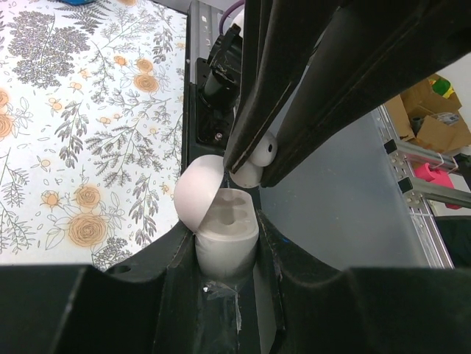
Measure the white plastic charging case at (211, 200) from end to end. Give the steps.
Real span ≈ 4.8 cm
Endpoints: (195, 159), (243, 276)
Span in pixels = √((243 - 195)² + (276 - 159)²) = 126 px
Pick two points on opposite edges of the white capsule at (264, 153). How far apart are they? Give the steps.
Real span ≈ 1.3 cm
Endpoints: (257, 165), (274, 138)
Span in pixels = √((274 - 257)² + (165 - 138)²) = 32 px
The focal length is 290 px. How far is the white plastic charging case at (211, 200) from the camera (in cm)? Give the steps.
Distance = focal length × real span / span in pixels = 290 × 4.8 / 126 = 11.0 cm
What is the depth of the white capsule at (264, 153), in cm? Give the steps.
Distance = focal length × real span / span in pixels = 290 × 1.3 / 32 = 11.8 cm
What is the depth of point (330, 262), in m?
0.467
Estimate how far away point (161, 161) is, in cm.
41.7
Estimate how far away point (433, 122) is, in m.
1.792
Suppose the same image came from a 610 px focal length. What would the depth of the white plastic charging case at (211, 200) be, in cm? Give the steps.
Distance = focal length × real span / span in pixels = 610 × 4.8 / 126 = 23.2 cm
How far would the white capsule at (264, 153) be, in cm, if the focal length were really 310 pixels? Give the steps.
Distance = focal length × real span / span in pixels = 310 × 1.3 / 32 = 12.6 cm
